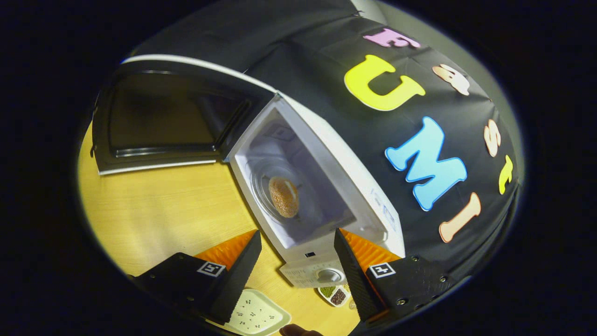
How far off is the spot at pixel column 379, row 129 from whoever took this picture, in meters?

0.504 meters

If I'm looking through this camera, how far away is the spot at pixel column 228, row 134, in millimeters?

297 millimeters

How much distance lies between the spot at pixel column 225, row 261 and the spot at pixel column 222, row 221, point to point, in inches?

8.3 inches

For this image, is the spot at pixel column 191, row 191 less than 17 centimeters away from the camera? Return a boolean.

false

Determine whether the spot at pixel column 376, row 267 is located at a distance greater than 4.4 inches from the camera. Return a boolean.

false

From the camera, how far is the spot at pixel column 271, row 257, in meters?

0.274 meters

